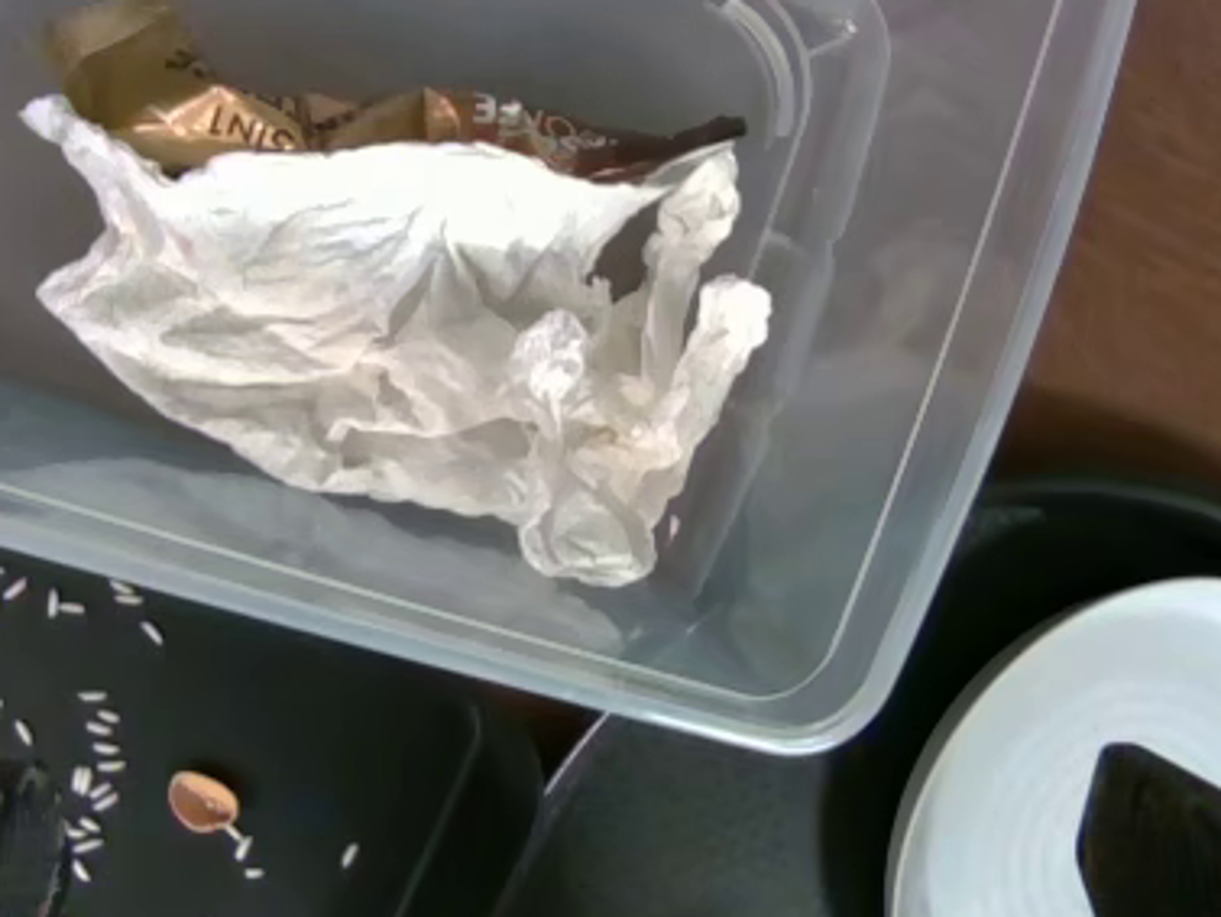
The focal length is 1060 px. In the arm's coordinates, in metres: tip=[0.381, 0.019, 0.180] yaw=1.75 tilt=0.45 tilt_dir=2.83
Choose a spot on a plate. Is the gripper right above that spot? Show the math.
Plate: pixel (1196, 665)
Where the gripper would land: (427, 528)
Error right in the image ≈ 0.246 m
Error up in the image ≈ -0.053 m
Image right, in the arm's axes = (cos(yaw), sin(yaw)) = (cos(1.75), sin(1.75)) = (-0.178, 0.984)
Image up, in the arm's axes = (-sin(yaw), cos(yaw)) = (-0.984, -0.178)
Move = error right × image right + error up × image up = 0.246 × (-0.178, 0.984) + (-0.053) × (-0.984, -0.178) = (0.008, 0.251) m
Goal = tip + move = (0.381, 0.019) + (0.008, 0.251) = (0.389, 0.270) m
Length of the move = √(0.008² + 0.251²) = 0.251 m
Lined up (within 0.02 m)? 0.251 ≥ 0.02, so no
